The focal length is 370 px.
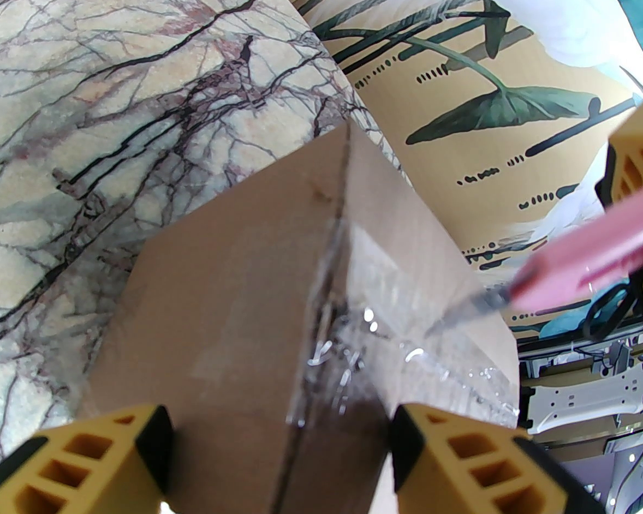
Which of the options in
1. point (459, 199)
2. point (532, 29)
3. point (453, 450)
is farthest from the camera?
point (459, 199)

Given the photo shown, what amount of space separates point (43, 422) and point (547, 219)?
72.5cm

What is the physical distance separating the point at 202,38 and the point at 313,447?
0.35 metres

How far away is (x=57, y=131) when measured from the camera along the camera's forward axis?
17.4cm

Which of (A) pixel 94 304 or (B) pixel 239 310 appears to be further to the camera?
(A) pixel 94 304

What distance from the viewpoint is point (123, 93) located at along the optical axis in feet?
0.71

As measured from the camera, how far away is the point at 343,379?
0.08 metres

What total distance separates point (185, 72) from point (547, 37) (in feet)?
1.62

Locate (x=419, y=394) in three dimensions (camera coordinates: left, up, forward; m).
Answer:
(-0.032, -0.044, 0.108)

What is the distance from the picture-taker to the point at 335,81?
45.9cm

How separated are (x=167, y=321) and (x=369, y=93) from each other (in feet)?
1.73

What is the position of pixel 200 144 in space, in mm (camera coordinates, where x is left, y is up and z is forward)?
(93, 88, 264)

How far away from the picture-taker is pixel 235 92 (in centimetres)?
30.5

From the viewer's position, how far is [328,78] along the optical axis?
44.6cm

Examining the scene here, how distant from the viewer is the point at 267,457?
2.74 inches

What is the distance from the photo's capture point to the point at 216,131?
0.28 meters
